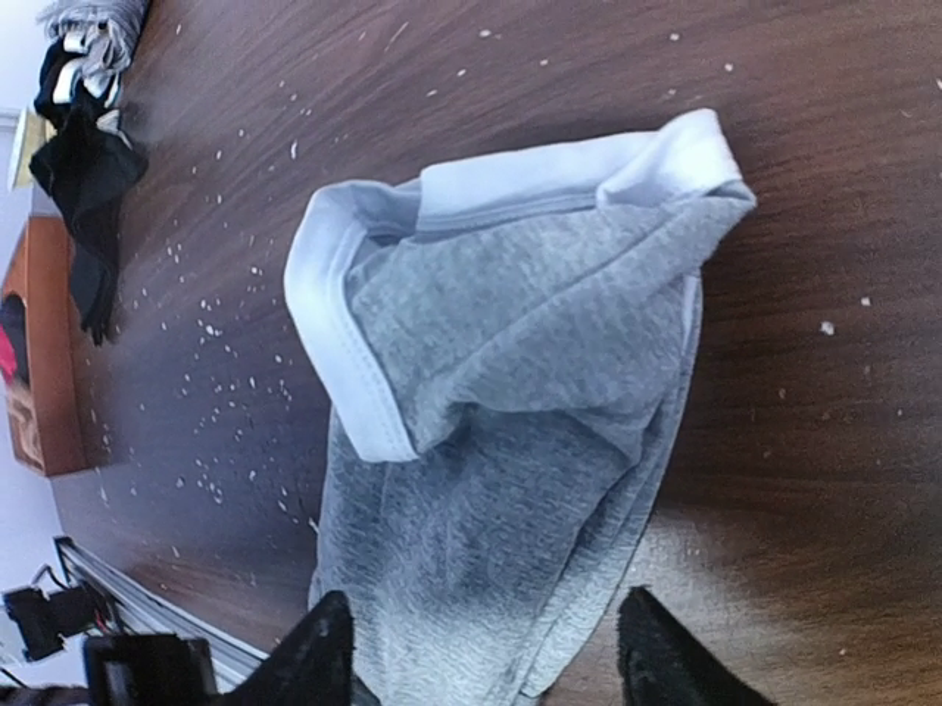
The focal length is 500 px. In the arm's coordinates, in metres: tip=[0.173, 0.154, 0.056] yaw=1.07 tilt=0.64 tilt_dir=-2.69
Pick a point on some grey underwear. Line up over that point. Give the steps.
Grey underwear: at (502, 441)
Going straight down, the gripper lands at: (547, 558)
Offset right in the picture: about -0.011 m
Offset up in the picture: about 0.030 m
Picture right, in the arm's axes = (cos(yaw), sin(yaw)) = (cos(1.07), sin(1.07)) = (0.480, 0.877)
Picture up, in the arm's axes = (-sin(yaw), cos(yaw)) = (-0.877, 0.480)
Move = offset right * picture right + offset up * picture up = -0.011 * (0.480, 0.877) + 0.030 * (-0.877, 0.480) = (-0.032, 0.005) m
New position = tip + move = (0.173, 0.154) + (-0.032, 0.005) = (0.141, 0.159) m
Distance to move = sqrt((-0.032)^2 + 0.005^2) = 0.032 m
Lined up to begin with (within 0.02 m)? 0.032 >= 0.02, so no
